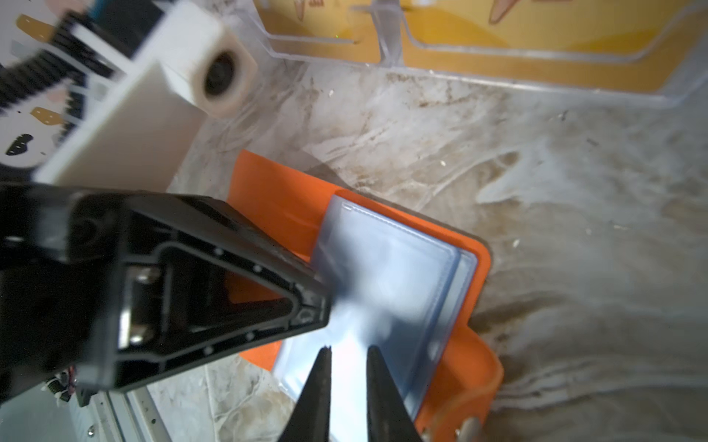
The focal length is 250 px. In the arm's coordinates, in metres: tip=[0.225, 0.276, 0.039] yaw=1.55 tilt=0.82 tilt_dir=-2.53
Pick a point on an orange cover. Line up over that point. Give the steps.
Orange cover: at (278, 197)
Going straight down, the gripper lands at: (375, 342)
Error right in the image ≈ -0.051 m
Error up in the image ≈ 0.069 m
Image right, in the arm's axes = (cos(yaw), sin(yaw)) = (cos(1.55), sin(1.55)) = (0.021, 1.000)
Image up, in the arm's axes = (-sin(yaw), cos(yaw)) = (-1.000, 0.021)
Move = error right × image right + error up × image up = -0.051 × (0.021, 1.000) + 0.069 × (-1.000, 0.021) = (-0.070, -0.050) m
Goal = tip + move = (0.225, 0.276) + (-0.070, -0.050) = (0.155, 0.226) m
Length of the move = √((-0.070)² + (-0.050)²) = 0.086 m
Lined up before the move (within 0.02 m)? 0.086 ≥ 0.02, so no
